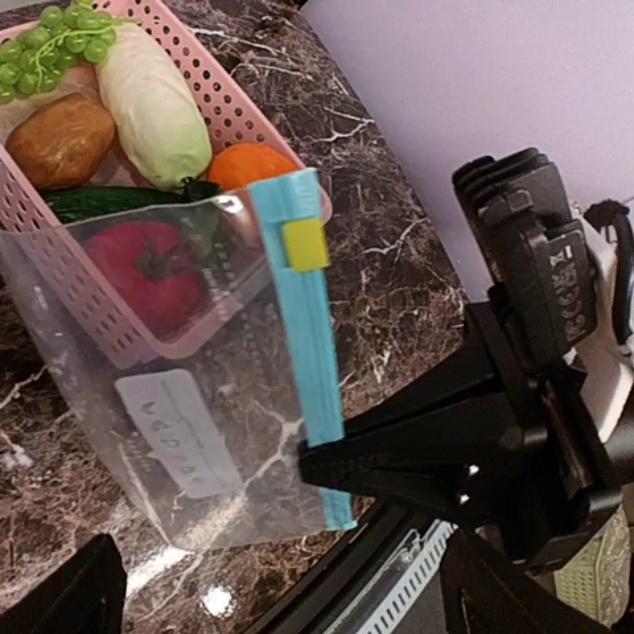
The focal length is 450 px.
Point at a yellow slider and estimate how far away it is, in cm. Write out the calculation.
Location: (305, 246)
Opposite edges: (300, 219), (310, 271)
Size in pixels = √((310 − 300)² + (271 − 219)²) = 53 px
True size ≈ 1.4 cm
Depth = focal length × true size ÷ size in pixels = 450 × 1.4 ÷ 53 = 11.9 cm
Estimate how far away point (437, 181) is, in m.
0.692
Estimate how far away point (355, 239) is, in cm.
51.4
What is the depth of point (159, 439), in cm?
16.9
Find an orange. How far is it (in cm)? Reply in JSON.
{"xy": [246, 165], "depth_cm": 31.1}
